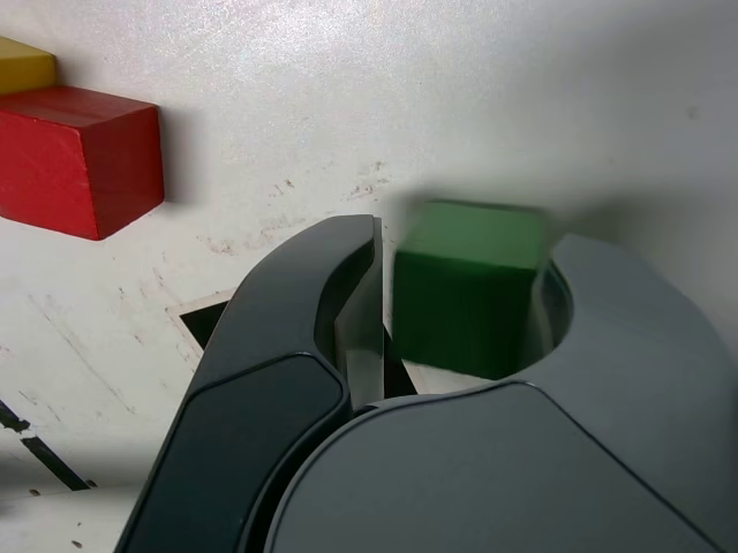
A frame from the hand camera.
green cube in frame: yes
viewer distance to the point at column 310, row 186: 17.5 centimetres
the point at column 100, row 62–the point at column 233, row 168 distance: 6.1 centimetres
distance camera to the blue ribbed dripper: can't see any blue ribbed dripper
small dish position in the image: not visible
